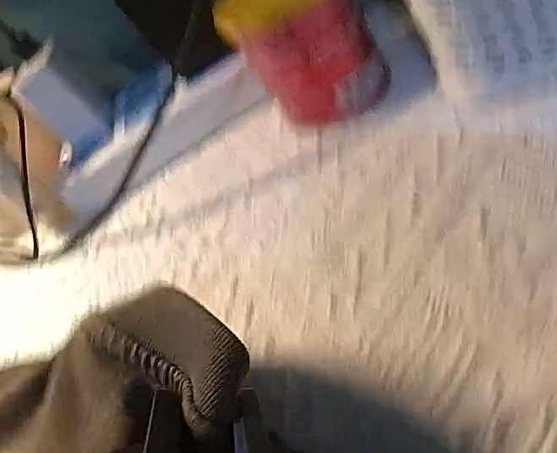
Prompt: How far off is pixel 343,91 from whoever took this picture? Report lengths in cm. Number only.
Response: 20.8

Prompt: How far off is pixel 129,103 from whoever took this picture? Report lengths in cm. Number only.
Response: 28.7

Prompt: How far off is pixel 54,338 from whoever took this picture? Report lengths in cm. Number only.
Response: 23.0

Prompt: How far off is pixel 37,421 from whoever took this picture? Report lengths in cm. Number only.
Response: 15.8

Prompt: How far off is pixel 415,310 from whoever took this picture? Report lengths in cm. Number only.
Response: 14.7

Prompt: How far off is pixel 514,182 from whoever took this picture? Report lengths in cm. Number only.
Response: 15.5

